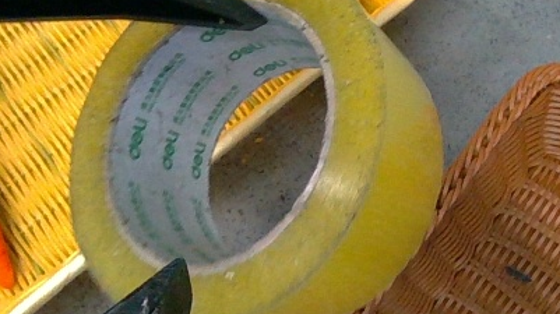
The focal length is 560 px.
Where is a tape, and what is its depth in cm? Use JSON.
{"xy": [171, 85], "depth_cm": 18.8}
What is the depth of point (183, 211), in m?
0.190
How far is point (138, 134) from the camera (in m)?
0.181
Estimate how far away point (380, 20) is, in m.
0.355
